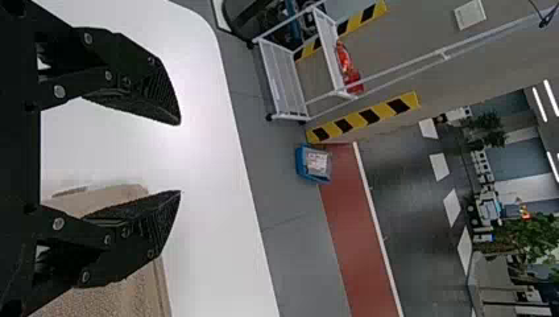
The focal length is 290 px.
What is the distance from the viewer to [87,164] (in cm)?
25.2

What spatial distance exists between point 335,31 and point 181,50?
5.442ft

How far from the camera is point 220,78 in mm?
409

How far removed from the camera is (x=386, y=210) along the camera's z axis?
3.15m

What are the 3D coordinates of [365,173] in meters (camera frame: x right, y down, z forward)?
(0.890, 0.169, 2.947)

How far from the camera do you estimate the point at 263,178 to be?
1.66m

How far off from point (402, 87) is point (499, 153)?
43.712 ft

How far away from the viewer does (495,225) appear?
770.3cm

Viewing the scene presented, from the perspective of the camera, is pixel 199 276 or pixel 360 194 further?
pixel 360 194

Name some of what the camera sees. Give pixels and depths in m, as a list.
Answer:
- towel (124, 297): 0.248 m

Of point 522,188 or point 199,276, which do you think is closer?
point 199,276

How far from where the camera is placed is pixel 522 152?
37.678 feet

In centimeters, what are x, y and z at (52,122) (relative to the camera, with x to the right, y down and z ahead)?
(-19.4, -3.0, 24.1)

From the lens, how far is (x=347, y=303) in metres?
2.01

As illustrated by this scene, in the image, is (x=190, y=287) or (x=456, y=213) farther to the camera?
(x=456, y=213)

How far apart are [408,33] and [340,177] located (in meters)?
1.22

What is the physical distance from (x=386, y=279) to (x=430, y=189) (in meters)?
2.99

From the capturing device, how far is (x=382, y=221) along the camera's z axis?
9.779 feet
